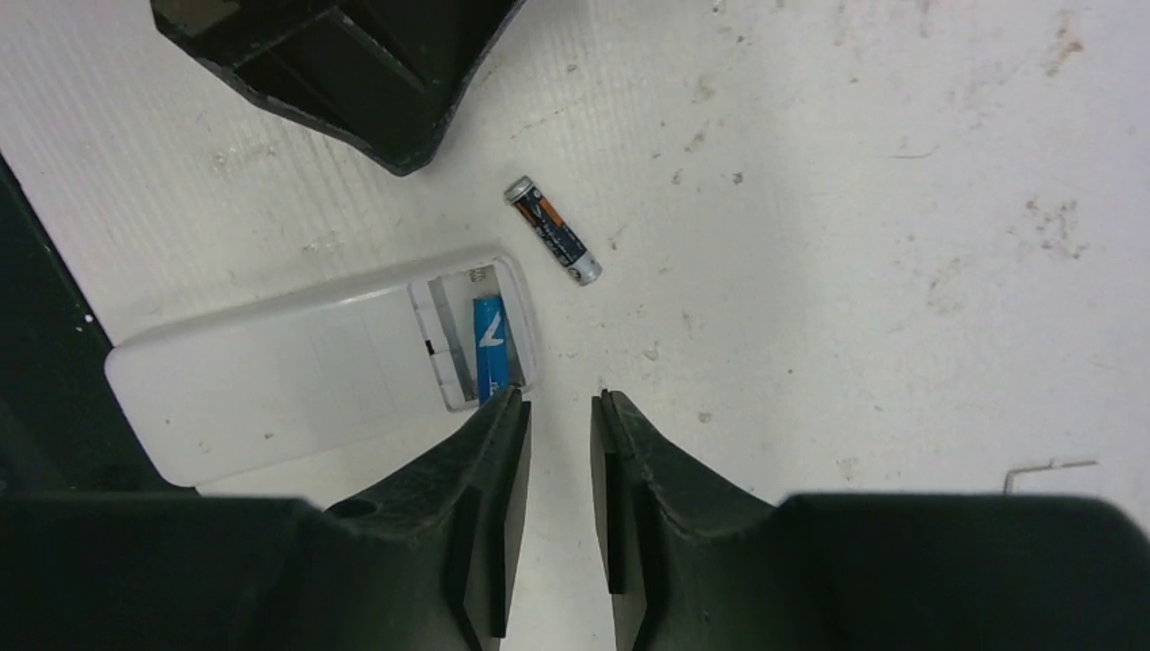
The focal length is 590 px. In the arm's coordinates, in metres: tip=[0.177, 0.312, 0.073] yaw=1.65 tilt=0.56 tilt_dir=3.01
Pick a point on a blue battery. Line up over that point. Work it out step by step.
Blue battery: pixel (492, 365)
Where the gripper would land: (537, 314)
Error right in the image ≈ -0.017 m
Error up in the image ≈ -0.011 m
Image right, in the arm's axes = (cos(yaw), sin(yaw)) = (cos(1.65), sin(1.65)) = (-0.079, 0.997)
Image up, in the arm's axes = (-sin(yaw), cos(yaw)) = (-0.997, -0.079)
Move = error right × image right + error up × image up = -0.017 × (-0.079, 0.997) + (-0.011) × (-0.997, -0.079) = (0.012, -0.016) m
Goal = tip + move = (0.177, 0.312) + (0.012, -0.016) = (0.189, 0.296) m
Distance to move = √(0.012² + (-0.016)²) = 0.02000 m
Already lined up (within 0.02 m)? 0.02000 ≥ 0.02, so no
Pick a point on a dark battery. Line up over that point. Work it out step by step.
Dark battery: pixel (525, 197)
Where the gripper would land: (537, 314)
Error right in the image ≈ -0.004 m
Error up in the image ≈ 0.043 m
Image right, in the arm's axes = (cos(yaw), sin(yaw)) = (cos(1.65), sin(1.65)) = (-0.079, 0.997)
Image up, in the arm's axes = (-sin(yaw), cos(yaw)) = (-0.997, -0.079)
Move = error right × image right + error up × image up = -0.004 × (-0.079, 0.997) + 0.043 × (-0.997, -0.079) = (-0.043, -0.007) m
Goal = tip + move = (0.177, 0.312) + (-0.043, -0.007) = (0.134, 0.305) m
Distance to move = √((-0.043)² + (-0.007)²) = 0.044 m
Already lined up (within 0.02 m)? 0.044 ≥ 0.02, so no
